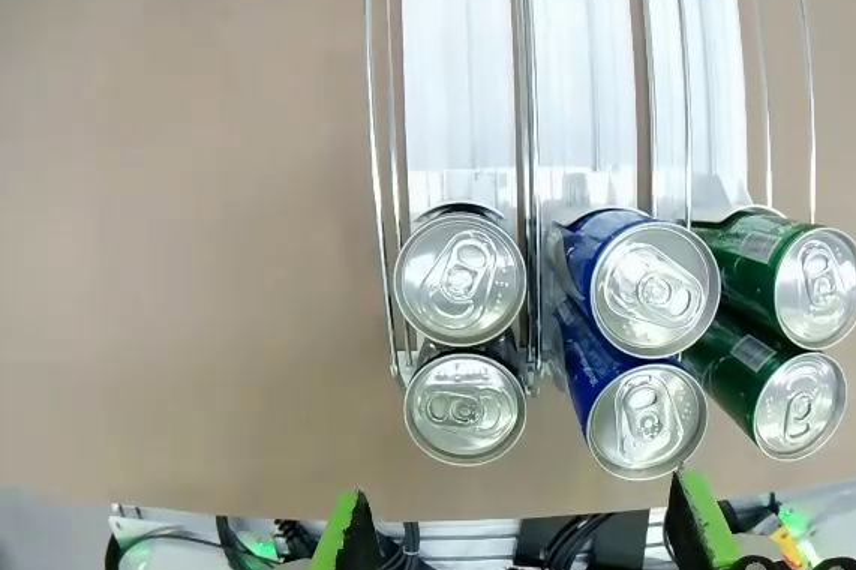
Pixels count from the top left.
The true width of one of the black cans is 5.1 centimetres.
